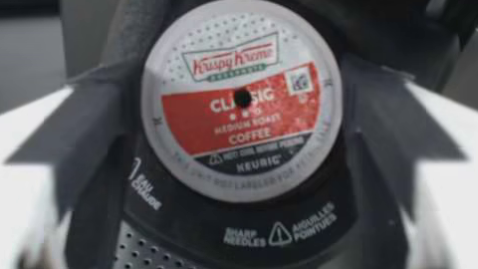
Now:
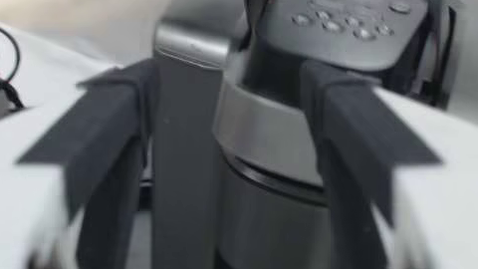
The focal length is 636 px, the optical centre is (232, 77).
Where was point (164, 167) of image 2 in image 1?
[76, 22]
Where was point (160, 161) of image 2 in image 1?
[70, 13]
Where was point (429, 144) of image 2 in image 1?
on the gripper
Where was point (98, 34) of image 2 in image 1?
out of view
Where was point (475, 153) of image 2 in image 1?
on the gripper
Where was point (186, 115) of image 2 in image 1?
out of view
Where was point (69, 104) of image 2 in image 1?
on the gripper
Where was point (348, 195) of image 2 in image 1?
on the gripper
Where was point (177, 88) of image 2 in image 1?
out of view
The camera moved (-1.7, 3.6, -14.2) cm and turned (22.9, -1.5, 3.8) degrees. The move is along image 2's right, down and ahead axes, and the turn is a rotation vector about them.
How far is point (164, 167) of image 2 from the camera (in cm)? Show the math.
Same point in image 1: (76, 22)
Lens distortion: small
Without the rotation = (76, 22) rotated by (-22.9, 1.5, -3.8) degrees = (92, 293)
Parallax in y = 293 - 167 = 126 px
Pixels from centre = 293 - 77 = 216 px
Depth = (focal length * move down - pixels from centre * move ahead) / parallax = (636 * 3.6 - 216 * (-14.2)) / 126 = (2289.6 - (-3067.2)) / 126 = 5356.8 / 126 = 42.5 cm
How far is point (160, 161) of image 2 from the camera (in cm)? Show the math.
Same point in image 1: (70, 13)
Lens distortion: small
Without the rotation = (70, 13) rotated by (-22.9, 1.5, -3.8) degrees = (86, 284)
Parallax in y = 284 - 161 = 123 px
Pixels from centre = 284 - 77 = 207 px
Depth = (focal length * move down - pixels from centre * move ahead) / parallax = (636 * 3.6 - 207 * (-14.2)) / 123 = (2289.6 - (-2939.4)) / 123 = 5229 / 123 = 42.5 cm
